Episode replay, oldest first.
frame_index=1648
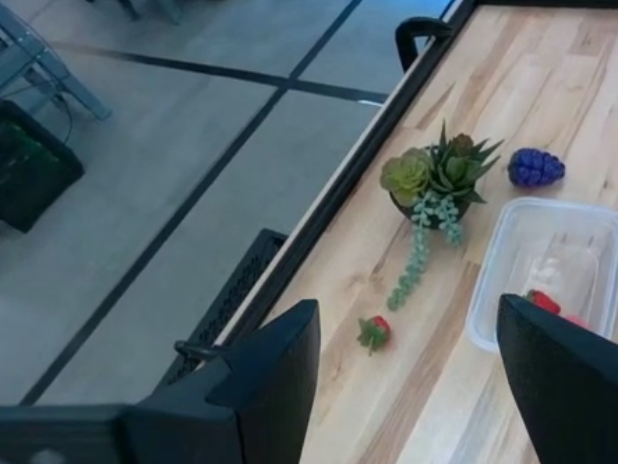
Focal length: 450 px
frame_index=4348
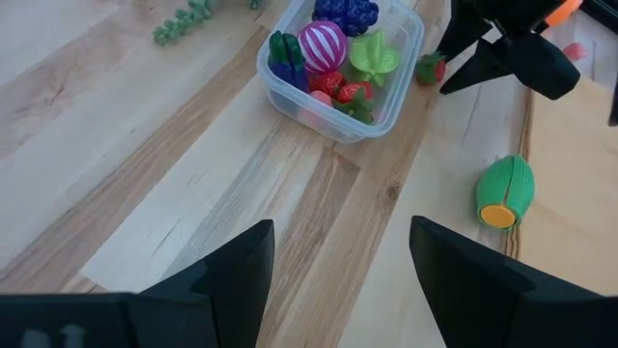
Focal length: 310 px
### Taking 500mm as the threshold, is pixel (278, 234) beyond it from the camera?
No

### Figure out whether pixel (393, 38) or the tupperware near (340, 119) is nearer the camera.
The tupperware near (340, 119)

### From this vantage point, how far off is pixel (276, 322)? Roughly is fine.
220mm

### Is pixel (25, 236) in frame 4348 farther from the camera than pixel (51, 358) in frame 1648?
No

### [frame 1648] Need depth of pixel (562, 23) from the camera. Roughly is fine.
653mm

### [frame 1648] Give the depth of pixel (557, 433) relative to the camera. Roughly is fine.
74mm

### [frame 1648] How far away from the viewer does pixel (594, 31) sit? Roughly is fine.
618mm

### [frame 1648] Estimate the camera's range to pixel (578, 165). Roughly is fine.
509mm

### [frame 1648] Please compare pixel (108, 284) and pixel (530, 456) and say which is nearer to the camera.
Pixel (530, 456)

